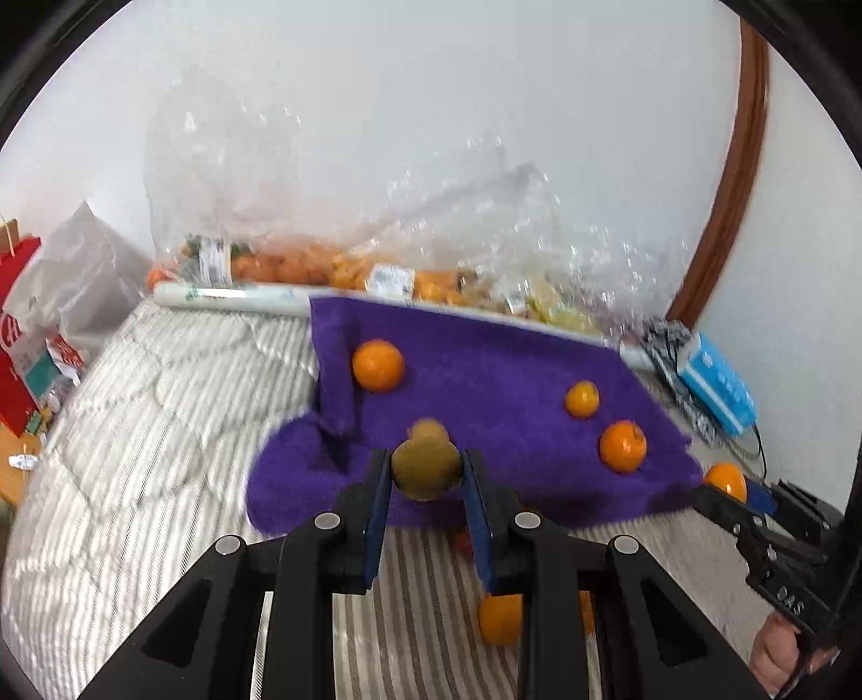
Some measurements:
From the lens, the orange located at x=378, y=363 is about 253 mm away.
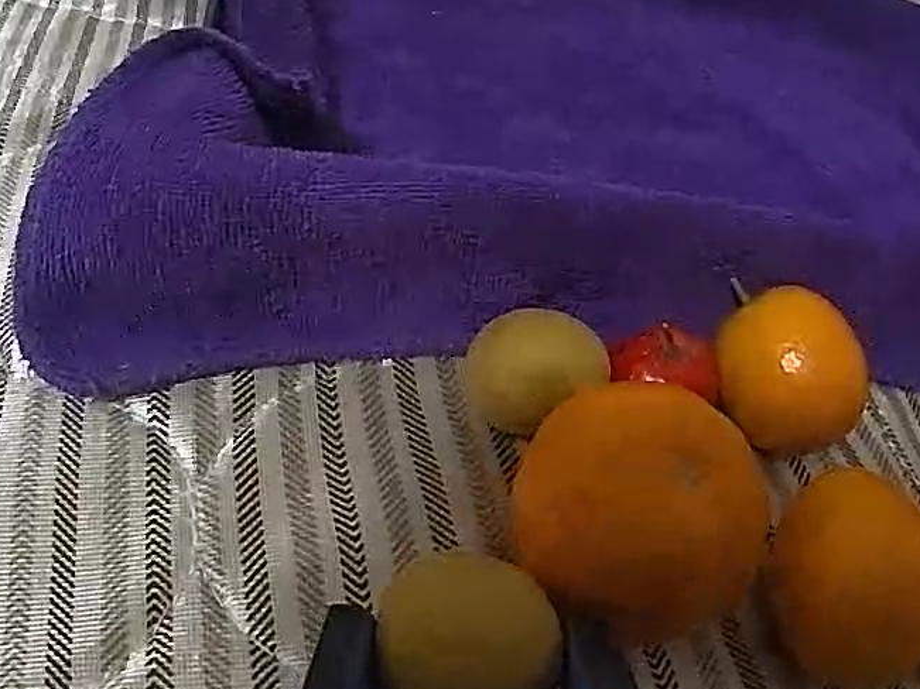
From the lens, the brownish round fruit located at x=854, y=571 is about 125 mm away.
